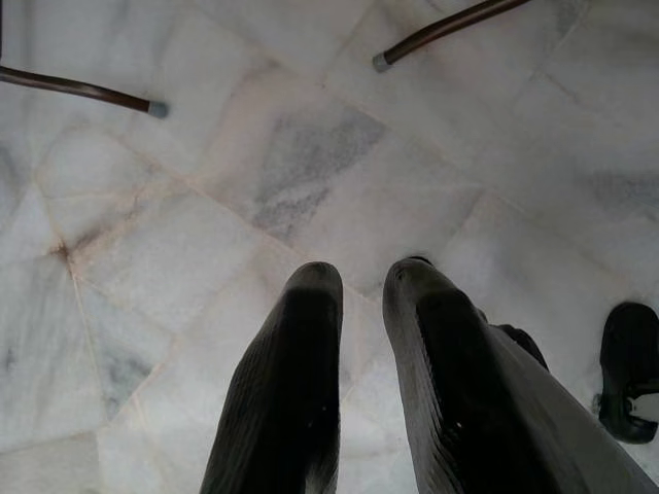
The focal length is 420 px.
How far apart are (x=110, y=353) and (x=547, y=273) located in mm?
754

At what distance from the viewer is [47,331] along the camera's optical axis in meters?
0.76

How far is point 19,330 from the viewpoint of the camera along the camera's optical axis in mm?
772

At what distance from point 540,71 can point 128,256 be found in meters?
0.77

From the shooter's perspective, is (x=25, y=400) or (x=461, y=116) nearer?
(x=461, y=116)

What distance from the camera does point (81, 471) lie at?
2.448 ft

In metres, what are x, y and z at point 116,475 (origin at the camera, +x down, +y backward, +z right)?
(0.414, -0.736, -0.386)

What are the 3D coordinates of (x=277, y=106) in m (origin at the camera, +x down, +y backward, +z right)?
(-0.239, -0.714, -0.095)

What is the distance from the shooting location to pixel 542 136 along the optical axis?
65.0 cm

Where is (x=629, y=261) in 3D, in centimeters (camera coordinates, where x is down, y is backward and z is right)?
(2.5, -62.0, 44.8)

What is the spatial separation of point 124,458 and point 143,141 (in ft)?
1.88

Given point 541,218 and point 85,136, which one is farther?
point 85,136

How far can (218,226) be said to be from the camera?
719 millimetres

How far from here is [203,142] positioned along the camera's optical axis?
0.73 m

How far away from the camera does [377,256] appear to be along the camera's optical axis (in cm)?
67.6

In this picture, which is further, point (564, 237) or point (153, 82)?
point (153, 82)

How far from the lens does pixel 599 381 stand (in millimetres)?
618

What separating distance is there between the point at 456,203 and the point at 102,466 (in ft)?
2.54

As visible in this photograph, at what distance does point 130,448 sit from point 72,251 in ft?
1.22

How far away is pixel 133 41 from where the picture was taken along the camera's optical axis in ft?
2.60

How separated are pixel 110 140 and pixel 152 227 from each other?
0.630 feet
